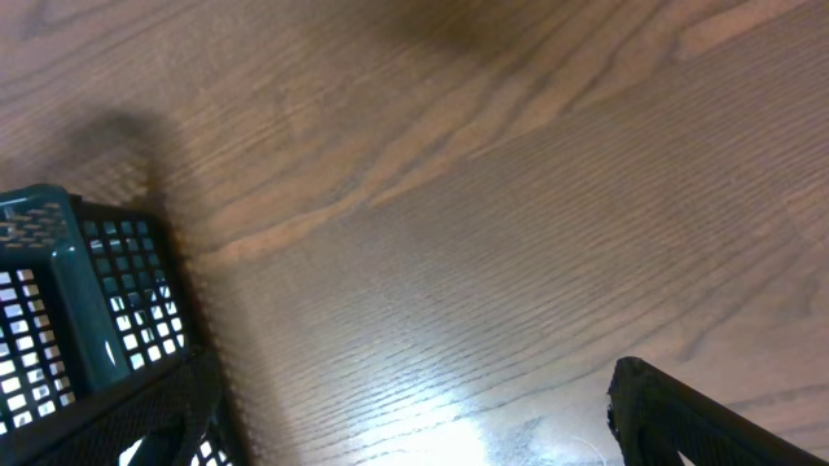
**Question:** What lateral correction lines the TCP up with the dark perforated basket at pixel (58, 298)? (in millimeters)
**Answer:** left by 271

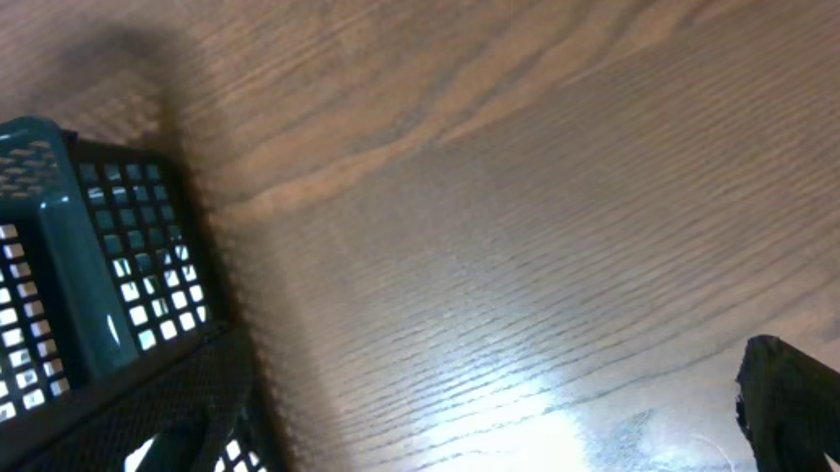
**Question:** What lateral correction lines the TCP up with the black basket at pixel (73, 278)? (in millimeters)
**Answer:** left by 257

